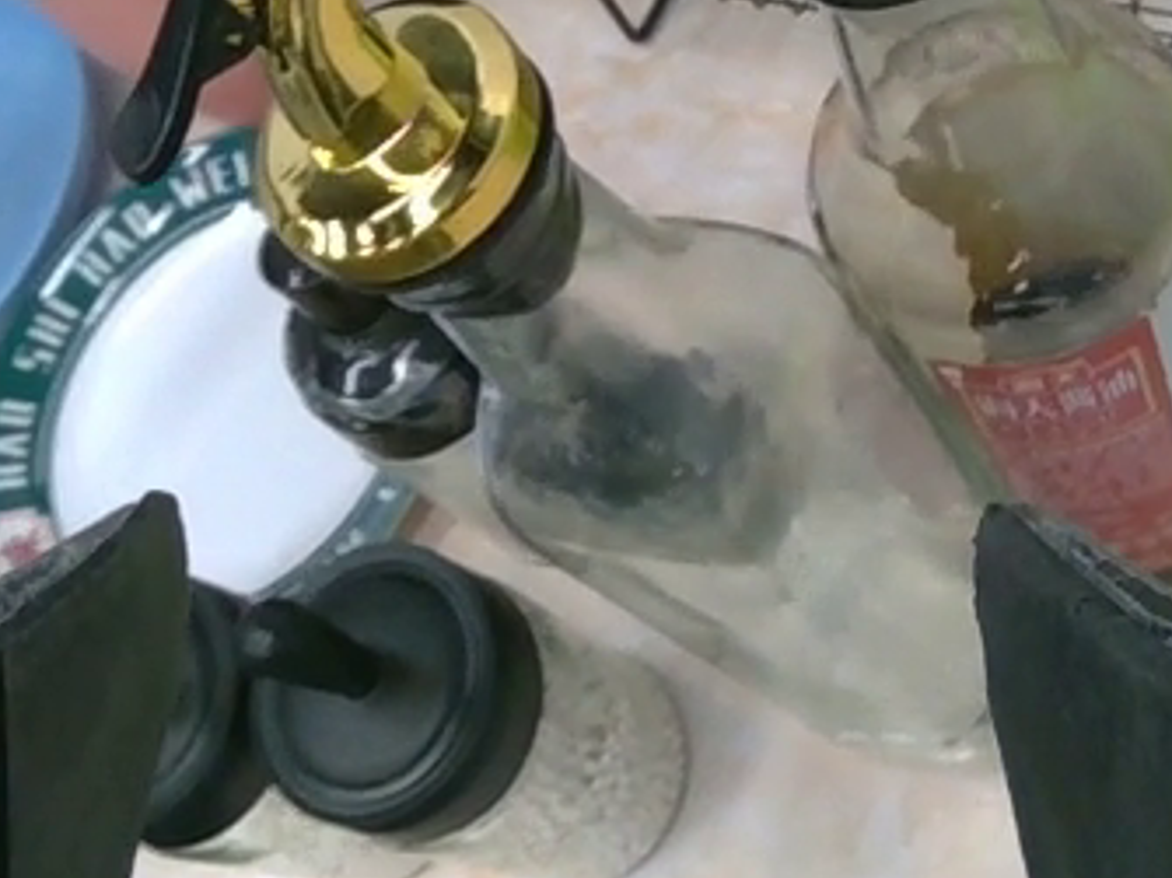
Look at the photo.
If the photo were rotated 90 degrees counterclockwise, would the bottle at column 1012, row 190 appear below or above the black-lidded jar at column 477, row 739?
Above
Suppose a bug flipped the camera feed horizontally. Would the black-lidded jar then show up to the left or right of the bottle at column 1012, row 190?
Right
Suppose the picture is rotated 270 degrees counterclockwise. Is the green-rimmed plate at column 138, row 400 then in the top or bottom half?
Top
Which side of the photo, top or bottom, should a crop start from so that the black-lidded jar disappears before the bottle at column 1012, row 190?
Bottom
